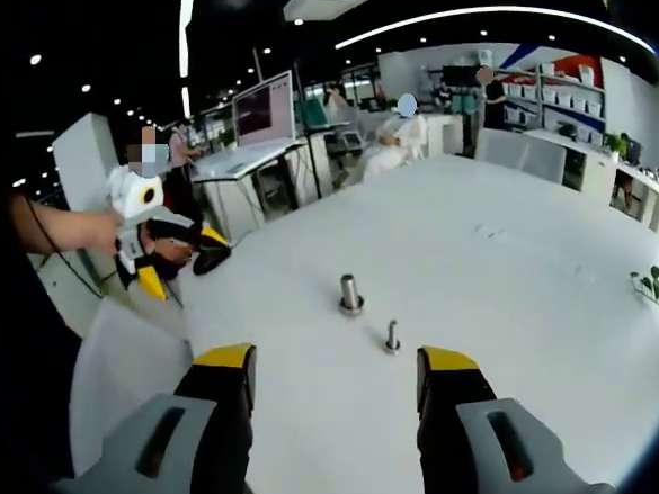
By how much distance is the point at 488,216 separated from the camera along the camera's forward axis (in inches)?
19.64

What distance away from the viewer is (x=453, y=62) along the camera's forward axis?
273.8cm

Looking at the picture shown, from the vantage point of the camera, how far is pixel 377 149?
1.998 m

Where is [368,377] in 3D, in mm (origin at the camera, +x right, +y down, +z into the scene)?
(48, 156, 254)

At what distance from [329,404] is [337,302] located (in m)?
0.168

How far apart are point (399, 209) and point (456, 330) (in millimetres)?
381

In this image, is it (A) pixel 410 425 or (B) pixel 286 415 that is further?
(B) pixel 286 415

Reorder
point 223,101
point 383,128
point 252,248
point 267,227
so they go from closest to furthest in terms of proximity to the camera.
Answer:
point 252,248 → point 267,227 → point 383,128 → point 223,101

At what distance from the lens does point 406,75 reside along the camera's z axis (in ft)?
11.255

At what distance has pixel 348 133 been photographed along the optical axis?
8.368 feet

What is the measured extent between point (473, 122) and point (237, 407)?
4229 millimetres

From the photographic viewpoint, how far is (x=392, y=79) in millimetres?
3614

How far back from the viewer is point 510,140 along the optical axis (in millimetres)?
756

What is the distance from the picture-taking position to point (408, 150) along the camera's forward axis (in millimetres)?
1982

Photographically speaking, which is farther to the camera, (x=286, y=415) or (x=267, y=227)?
(x=267, y=227)

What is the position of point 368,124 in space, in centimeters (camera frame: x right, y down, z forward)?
(51.1, -157.6, 276.8)

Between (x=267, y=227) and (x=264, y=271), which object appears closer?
(x=264, y=271)

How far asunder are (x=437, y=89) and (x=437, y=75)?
1.035 feet

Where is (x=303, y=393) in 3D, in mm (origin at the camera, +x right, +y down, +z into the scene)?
(-30, 176, 248)

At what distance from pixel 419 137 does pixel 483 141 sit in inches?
48.23

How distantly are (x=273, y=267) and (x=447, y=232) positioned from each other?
0.377 m

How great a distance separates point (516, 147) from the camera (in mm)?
744

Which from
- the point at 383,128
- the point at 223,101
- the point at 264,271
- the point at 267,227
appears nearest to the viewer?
the point at 264,271
